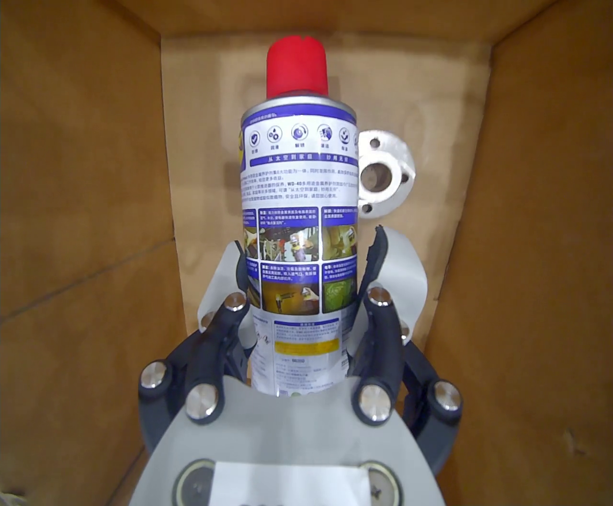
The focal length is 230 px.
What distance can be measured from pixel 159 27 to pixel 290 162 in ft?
0.444

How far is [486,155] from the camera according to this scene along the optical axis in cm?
13.0

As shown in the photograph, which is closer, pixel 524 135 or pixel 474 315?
pixel 524 135

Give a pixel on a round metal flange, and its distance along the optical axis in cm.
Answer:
(386, 175), 14.1 cm

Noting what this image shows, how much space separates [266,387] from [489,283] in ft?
0.438

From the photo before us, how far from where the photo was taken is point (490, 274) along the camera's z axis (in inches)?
4.83

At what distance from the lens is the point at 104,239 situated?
12.6cm

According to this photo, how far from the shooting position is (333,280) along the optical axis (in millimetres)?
97

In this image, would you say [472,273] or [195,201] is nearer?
[472,273]

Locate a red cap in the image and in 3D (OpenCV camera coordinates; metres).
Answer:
[297,66], at (0.000, -0.077, 0.097)

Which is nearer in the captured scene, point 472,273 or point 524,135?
point 524,135

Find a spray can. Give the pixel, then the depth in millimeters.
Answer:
(300, 201), 90 millimeters

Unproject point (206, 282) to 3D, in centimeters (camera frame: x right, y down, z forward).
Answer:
(-7.9, 3.3, 19.8)

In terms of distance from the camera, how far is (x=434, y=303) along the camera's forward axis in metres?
0.175

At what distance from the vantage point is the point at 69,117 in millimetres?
99

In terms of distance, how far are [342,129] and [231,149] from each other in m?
0.098

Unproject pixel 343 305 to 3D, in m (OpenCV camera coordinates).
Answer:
(0.020, 0.027, 0.101)

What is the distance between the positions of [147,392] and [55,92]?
5.10 inches

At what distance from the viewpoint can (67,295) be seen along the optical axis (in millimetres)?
108

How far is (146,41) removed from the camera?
137 millimetres
